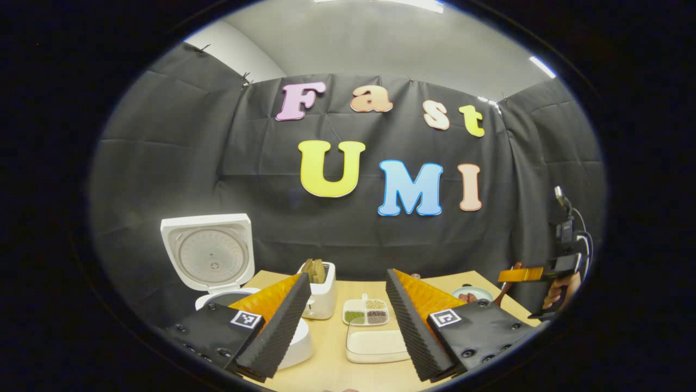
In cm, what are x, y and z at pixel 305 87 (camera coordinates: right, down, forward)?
(-28.0, -82.6, 89.7)

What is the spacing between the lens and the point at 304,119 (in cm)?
90.1

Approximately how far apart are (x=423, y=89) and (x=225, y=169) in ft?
4.62

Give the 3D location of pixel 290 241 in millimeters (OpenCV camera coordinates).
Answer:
(-321, 271, 890)

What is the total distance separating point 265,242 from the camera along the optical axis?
882 millimetres

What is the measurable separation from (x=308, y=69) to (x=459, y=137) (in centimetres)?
242.9

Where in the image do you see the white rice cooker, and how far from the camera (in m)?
(217, 272), 0.351 m

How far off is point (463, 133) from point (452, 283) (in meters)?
1.02

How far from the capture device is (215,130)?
73.2cm

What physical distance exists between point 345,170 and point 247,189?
569 millimetres

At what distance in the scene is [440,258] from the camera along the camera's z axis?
879 mm

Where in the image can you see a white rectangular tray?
(376,345)

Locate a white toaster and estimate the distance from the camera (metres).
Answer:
[322, 296], 0.473 metres

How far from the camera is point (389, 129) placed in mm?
894

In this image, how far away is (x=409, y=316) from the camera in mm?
73

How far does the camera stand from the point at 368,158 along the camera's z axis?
90.2cm

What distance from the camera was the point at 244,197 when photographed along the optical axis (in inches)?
33.99
